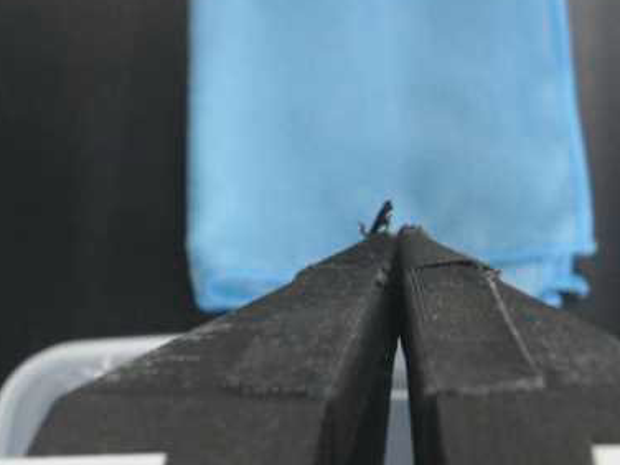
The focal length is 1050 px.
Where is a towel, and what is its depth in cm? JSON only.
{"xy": [386, 101], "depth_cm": 39.8}
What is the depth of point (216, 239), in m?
0.384
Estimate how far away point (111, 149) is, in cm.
40.0
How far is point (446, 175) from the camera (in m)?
0.391
